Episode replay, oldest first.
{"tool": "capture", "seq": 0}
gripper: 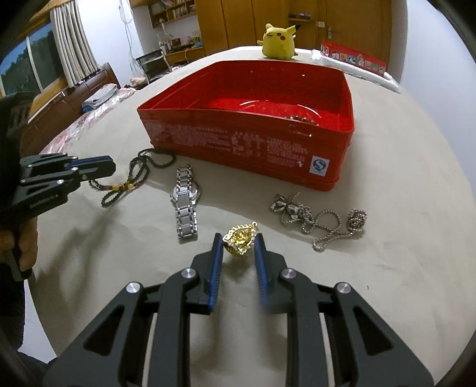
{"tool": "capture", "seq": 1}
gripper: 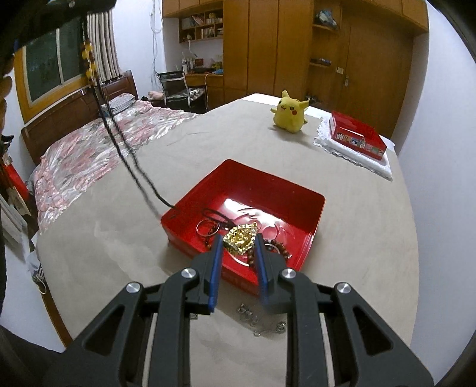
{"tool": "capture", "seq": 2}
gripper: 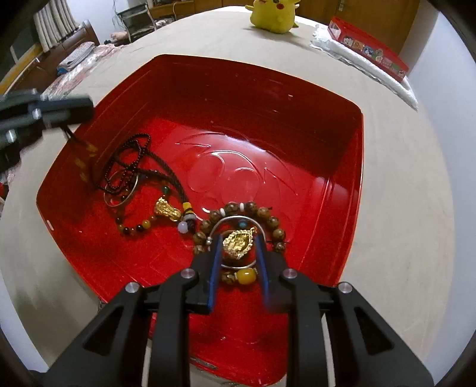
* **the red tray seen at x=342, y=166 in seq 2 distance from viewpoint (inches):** 5.8
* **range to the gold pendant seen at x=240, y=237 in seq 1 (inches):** 5.0
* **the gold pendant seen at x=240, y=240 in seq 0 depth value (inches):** 5.0
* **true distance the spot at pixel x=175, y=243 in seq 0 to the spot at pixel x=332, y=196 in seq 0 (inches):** 5.9
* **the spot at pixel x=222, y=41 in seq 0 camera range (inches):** 64.5
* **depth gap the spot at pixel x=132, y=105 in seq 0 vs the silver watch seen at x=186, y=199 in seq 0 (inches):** 9.3
